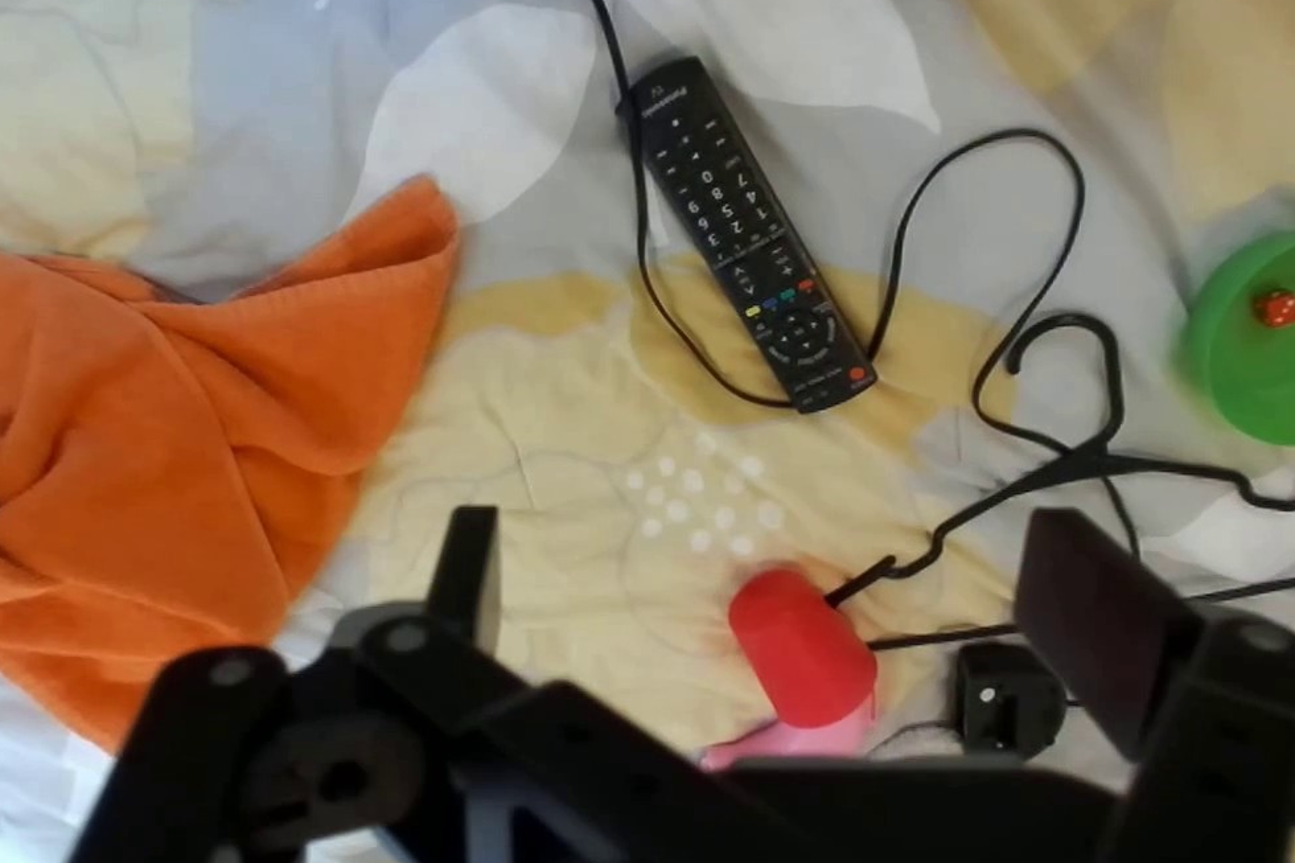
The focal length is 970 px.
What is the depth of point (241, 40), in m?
0.516
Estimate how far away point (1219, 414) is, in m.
0.547
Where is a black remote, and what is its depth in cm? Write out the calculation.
Position in the image: (699, 155)
Edge pixels: (651, 72), (838, 404)
Apparent size = sqrt((838 - 651)**2 + (404 - 72)**2) = 381 px
Real size ~ 21.1 cm
Distance = focal length * real size / apparent size = 970 * 21.1 / 381 = 53.7 cm
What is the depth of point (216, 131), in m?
0.521
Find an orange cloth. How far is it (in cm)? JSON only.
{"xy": [46, 459], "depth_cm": 51.4}
